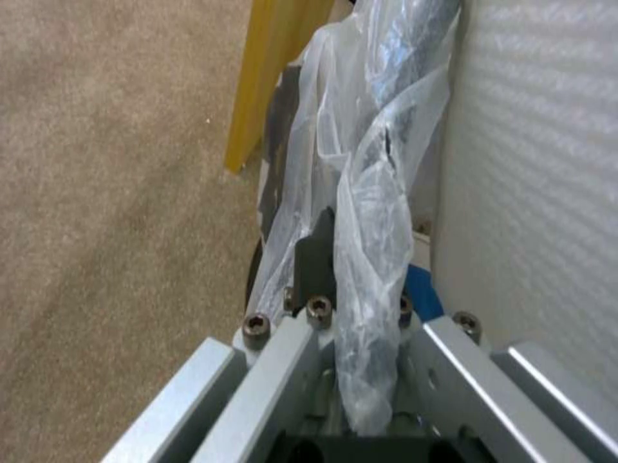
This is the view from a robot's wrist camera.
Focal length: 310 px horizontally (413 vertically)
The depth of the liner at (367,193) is 10cm.
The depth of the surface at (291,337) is 8cm.
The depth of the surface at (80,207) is 37cm.
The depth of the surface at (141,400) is 32cm.
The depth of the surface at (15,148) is 37cm.
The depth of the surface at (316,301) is 10cm.
